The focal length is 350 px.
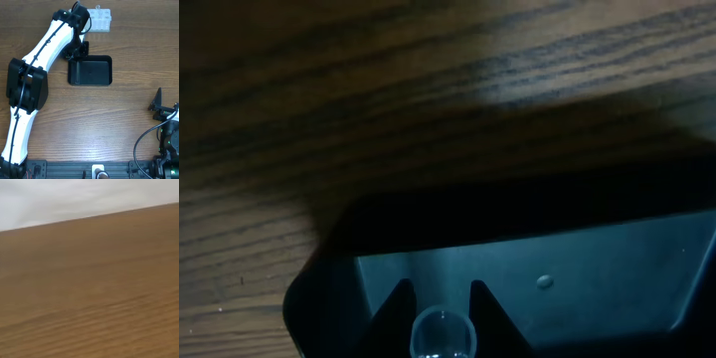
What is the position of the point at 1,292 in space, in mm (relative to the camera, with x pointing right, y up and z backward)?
(-111, -31, -487)

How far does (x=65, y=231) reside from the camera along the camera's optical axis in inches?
24.02

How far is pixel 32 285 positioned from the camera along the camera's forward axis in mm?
487

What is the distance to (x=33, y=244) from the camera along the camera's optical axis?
592 millimetres

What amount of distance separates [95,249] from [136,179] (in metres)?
0.16

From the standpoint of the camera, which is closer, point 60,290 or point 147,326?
point 147,326

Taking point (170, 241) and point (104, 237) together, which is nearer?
point (170, 241)

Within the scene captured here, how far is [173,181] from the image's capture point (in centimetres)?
61.1

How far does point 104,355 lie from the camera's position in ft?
1.15

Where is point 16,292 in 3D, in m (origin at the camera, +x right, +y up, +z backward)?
(-0.091, -0.031, -0.480)

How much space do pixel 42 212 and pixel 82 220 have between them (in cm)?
6.9

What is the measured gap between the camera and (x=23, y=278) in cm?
50.8

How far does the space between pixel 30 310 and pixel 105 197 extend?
0.28 metres

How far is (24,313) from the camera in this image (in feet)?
1.44

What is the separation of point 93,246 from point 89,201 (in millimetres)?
120

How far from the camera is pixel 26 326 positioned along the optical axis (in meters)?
0.41

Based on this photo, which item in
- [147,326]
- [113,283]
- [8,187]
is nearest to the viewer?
[147,326]

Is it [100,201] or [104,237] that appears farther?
[100,201]

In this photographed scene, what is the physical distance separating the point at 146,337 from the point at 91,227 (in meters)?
0.29

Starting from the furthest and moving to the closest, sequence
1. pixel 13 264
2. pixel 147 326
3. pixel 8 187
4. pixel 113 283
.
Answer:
1. pixel 8 187
2. pixel 13 264
3. pixel 113 283
4. pixel 147 326

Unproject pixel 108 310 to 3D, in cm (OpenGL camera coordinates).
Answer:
(2.3, -4.9, -40.6)

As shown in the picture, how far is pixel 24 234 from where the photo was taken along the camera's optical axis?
0.63m

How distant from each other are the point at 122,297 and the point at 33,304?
0.11 metres
